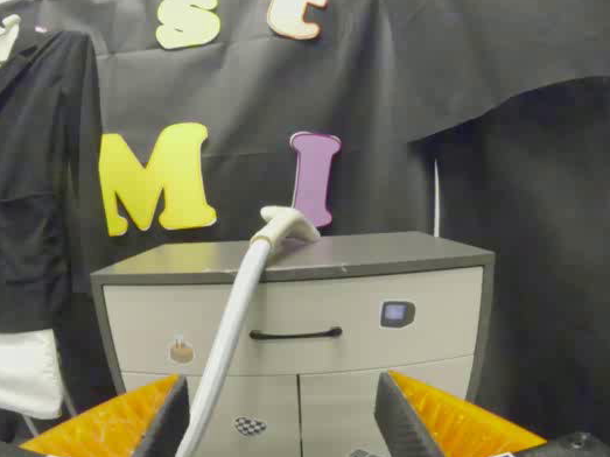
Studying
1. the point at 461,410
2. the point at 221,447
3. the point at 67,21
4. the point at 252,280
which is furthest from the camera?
the point at 67,21

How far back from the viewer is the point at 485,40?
1.855 ft

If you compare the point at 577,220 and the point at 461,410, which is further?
the point at 577,220

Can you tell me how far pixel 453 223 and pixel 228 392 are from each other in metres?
0.734

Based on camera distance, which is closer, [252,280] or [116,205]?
[252,280]

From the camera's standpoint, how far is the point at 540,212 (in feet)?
1.949

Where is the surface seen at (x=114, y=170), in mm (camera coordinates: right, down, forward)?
(-498, -177, 890)

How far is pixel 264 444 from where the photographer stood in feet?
1.578

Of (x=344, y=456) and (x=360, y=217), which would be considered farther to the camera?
(x=360, y=217)

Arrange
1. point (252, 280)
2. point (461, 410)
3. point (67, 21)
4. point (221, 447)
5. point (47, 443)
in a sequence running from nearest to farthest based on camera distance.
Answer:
1. point (47, 443)
2. point (461, 410)
3. point (252, 280)
4. point (221, 447)
5. point (67, 21)

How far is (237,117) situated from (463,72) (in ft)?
1.973

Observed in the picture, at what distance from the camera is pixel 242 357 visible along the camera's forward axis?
0.460 metres

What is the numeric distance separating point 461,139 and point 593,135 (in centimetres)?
42.5

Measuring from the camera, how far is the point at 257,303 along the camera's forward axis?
45.1 centimetres

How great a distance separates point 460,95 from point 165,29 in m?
0.846

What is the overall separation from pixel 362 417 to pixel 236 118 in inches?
34.33

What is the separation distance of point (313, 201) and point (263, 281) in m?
0.626

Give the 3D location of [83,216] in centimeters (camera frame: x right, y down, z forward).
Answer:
(-34.9, -2.3, 52.1)

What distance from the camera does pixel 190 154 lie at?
3.102ft

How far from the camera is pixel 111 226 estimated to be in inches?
36.02

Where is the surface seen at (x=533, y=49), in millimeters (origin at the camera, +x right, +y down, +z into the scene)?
(377, -334, 457)

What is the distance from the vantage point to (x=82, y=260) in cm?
49.4

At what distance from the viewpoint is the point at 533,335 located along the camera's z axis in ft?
1.993
